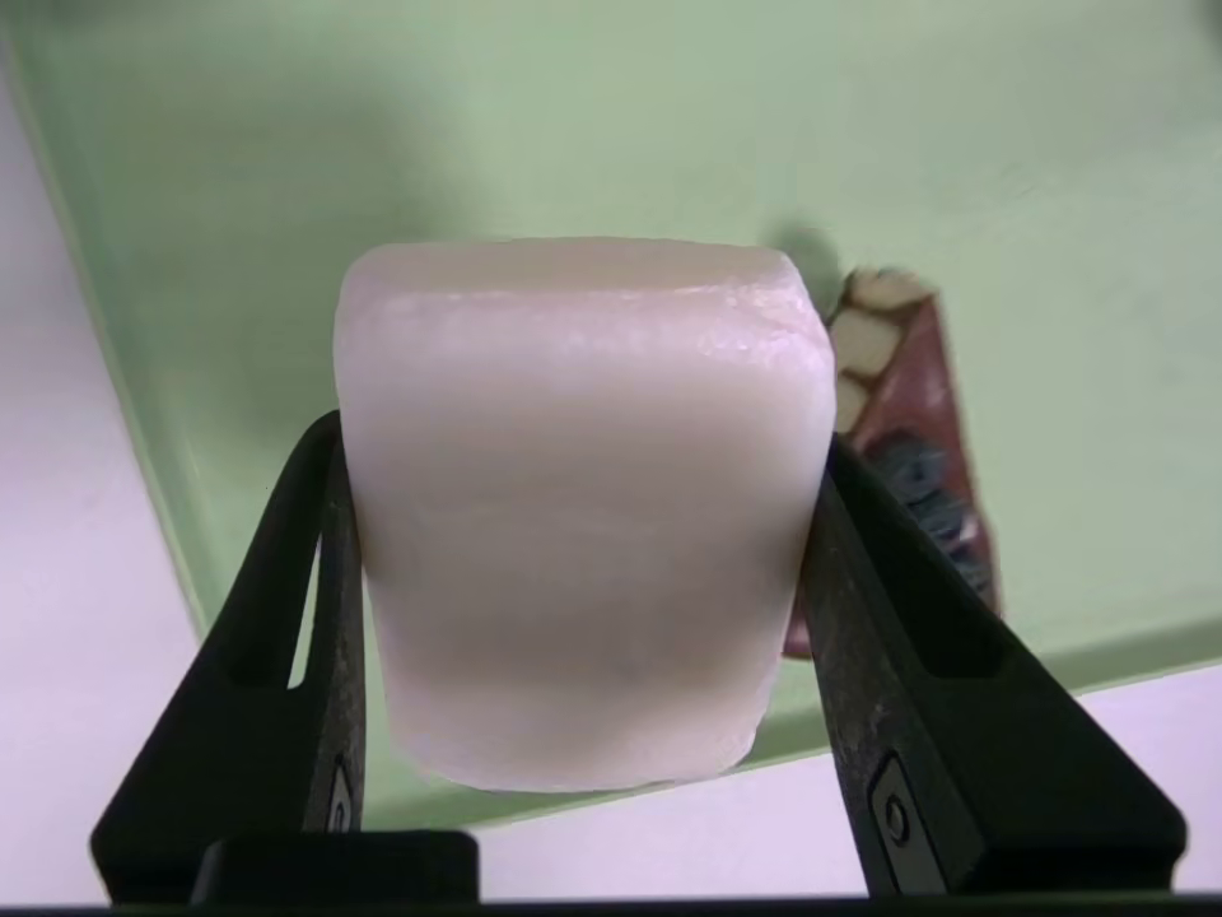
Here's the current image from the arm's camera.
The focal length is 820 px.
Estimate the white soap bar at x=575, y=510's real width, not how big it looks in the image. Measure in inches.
The white soap bar at x=575, y=510: about 2.5 in.
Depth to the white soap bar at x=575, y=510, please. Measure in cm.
The camera is 11.1 cm from the white soap bar at x=575, y=510.
